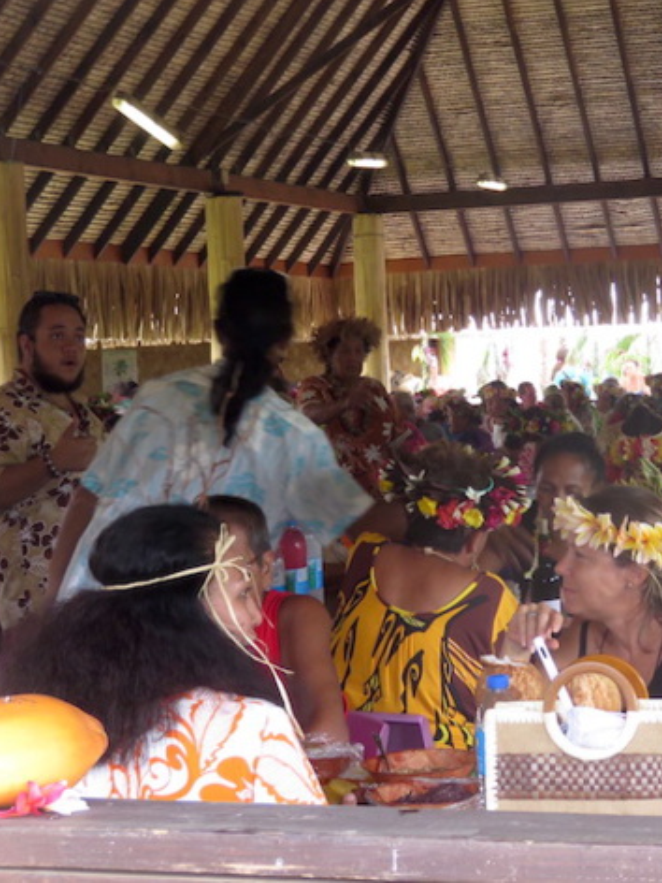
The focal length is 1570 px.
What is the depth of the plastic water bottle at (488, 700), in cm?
290.8
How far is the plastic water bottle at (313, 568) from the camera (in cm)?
538.3
